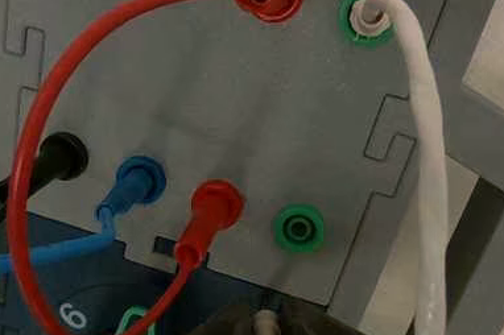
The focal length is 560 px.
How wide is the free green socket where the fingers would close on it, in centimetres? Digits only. 1.3
